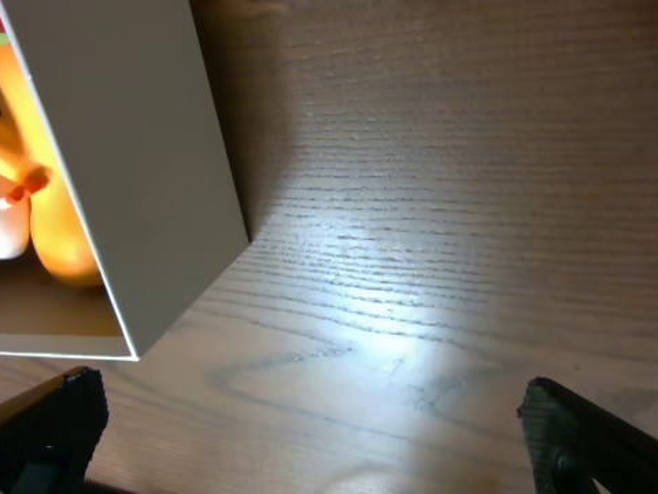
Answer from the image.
vertical offset of the orange toy from the tool axis in the end effector's frame? 3.3cm up in the tool frame.
From the jaws, how far left or right is the orange toy? Maybe 12.8cm left.
With 8cm more along my pointing direction, would I still be short of the orange toy? (Y/N) Y
